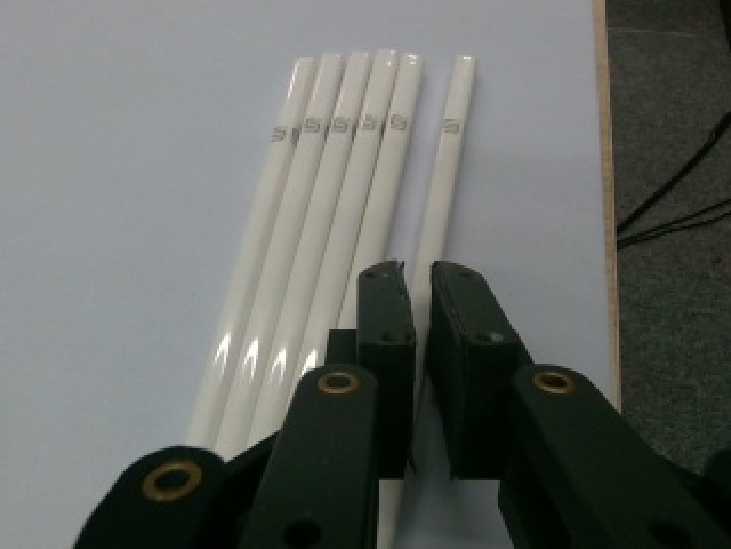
The distance from the camera to the worktop near (65, 229) comes out to 14 cm.
The range from the camera to the single white chopstick near (446, 172) is 14 cm.
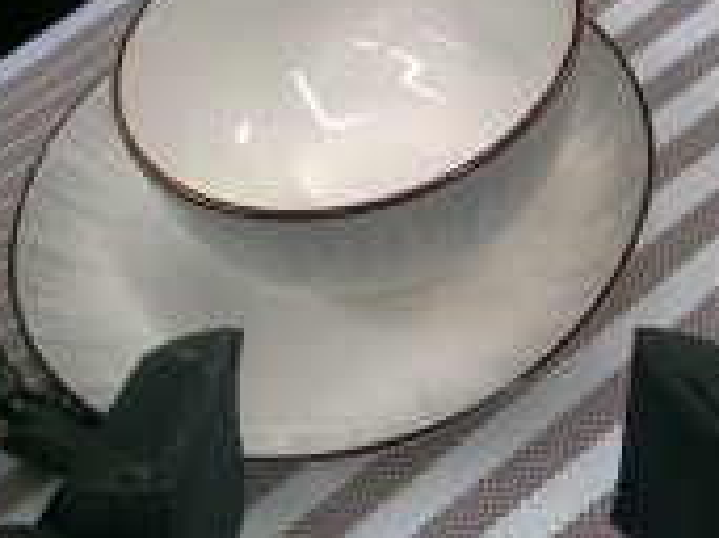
The distance from the camera to the saucer near (313, 346) comes out to 25 cm.
The range from the camera to the bowl near (351, 48) is 27 cm.
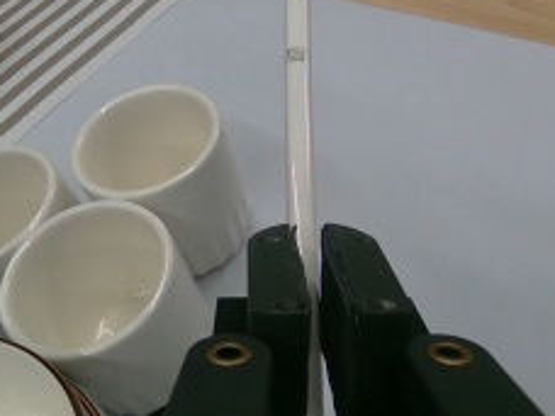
The distance from the camera to pixel (130, 49) comes out to 38 cm.
The range from the camera to pixel (115, 222) is 20 cm.
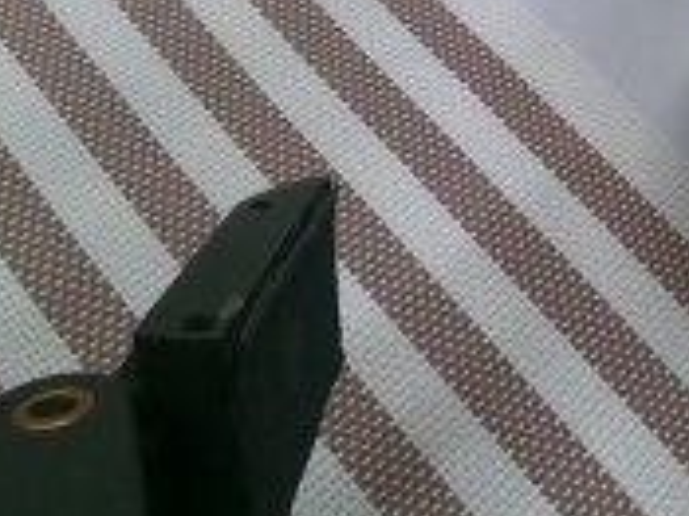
The distance from the camera to pixel (356, 167) comes out to 17 cm.
The range from the camera to pixel (446, 427) is 15 cm.
